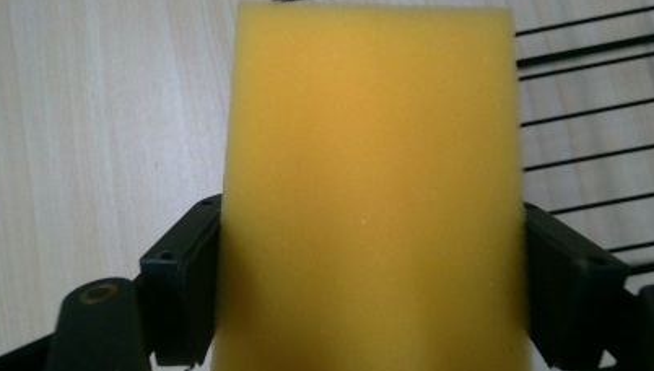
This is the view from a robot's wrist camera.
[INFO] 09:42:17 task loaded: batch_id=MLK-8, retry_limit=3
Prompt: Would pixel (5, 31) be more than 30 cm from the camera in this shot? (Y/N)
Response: N

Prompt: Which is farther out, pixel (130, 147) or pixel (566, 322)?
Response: I'd go with pixel (130, 147).

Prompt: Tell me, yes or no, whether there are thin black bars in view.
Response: Yes, on the right.

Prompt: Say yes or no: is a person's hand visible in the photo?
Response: No, no hand is visible.

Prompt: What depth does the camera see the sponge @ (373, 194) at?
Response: Maybe 7.7 cm.

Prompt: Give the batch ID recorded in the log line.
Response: The batch ID is MLK-8.

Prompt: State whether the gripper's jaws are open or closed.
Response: The gripper's jaws are open, spread around a yellow block of foam.

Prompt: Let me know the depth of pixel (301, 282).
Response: Approximately 7.5 cm.

